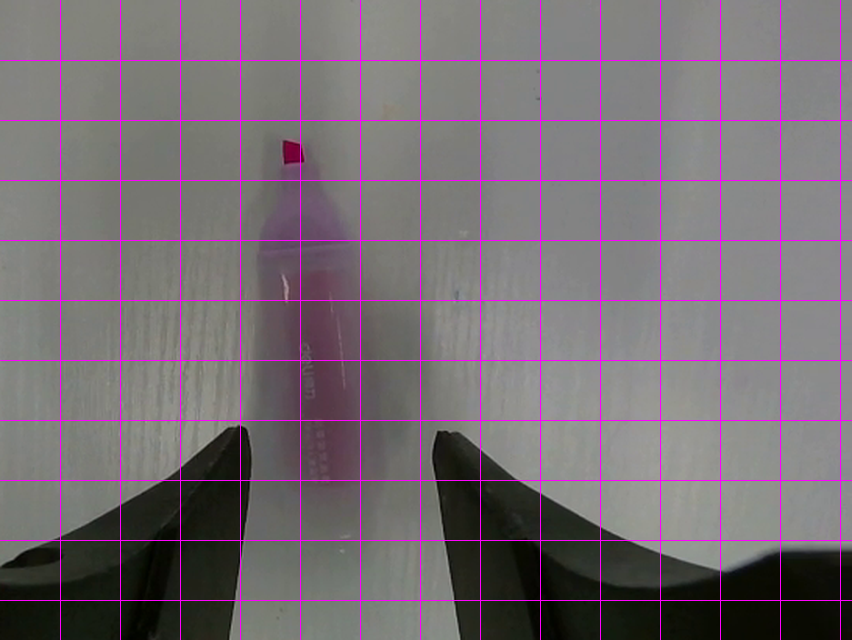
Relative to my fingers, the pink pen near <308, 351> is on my left.
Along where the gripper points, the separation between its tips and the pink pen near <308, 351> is 0.021 m.
